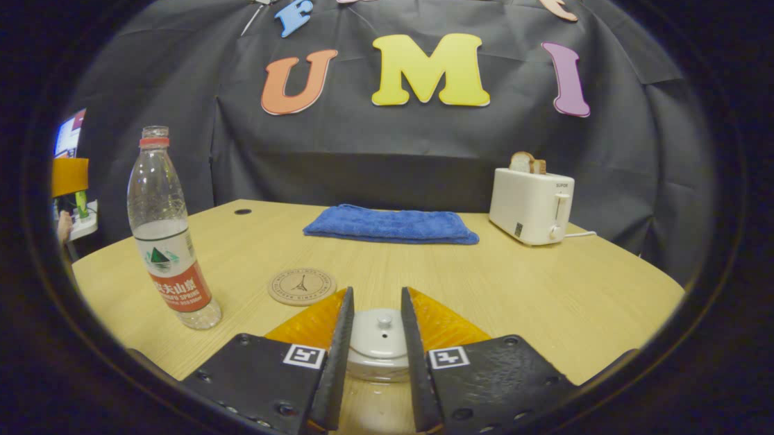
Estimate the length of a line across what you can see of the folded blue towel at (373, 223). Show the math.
Real size ≈ 34.8 cm
Edge pixels: (315, 219), (471, 231)
Size in the image = √((471 - 315)² + (231 - 219)²) = 156 px
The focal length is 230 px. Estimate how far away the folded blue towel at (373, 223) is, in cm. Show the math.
Depth = focal length · real size / size in the image = 230 · 34.8 / 156 = 51.3 cm
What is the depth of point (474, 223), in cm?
57.9
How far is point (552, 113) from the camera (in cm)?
49.3
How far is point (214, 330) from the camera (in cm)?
15.9
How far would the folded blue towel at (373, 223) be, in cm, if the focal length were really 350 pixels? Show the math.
Depth = focal length · real size / size in the image = 350 · 34.8 / 156 = 78.1 cm
